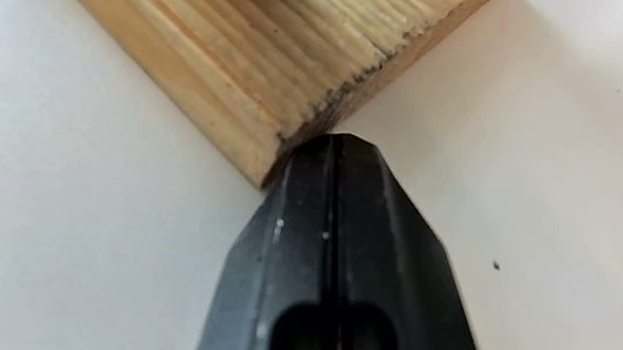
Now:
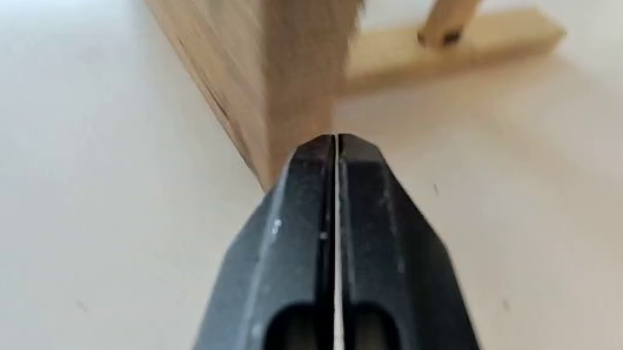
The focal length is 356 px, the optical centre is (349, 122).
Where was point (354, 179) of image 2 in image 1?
on the gripper
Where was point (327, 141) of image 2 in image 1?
on the gripper
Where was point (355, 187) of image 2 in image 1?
on the gripper
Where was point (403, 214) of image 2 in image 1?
on the gripper
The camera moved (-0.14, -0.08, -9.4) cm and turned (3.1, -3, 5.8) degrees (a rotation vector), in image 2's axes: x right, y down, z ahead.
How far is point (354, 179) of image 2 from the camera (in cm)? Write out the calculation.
In image 1: it moves with the camera, so can't triangulate
Estimated depth: about 7.1 cm
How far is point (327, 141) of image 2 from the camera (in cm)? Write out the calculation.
In image 1: it moves with the camera, so can't triangulate
Estimated depth: about 8.6 cm
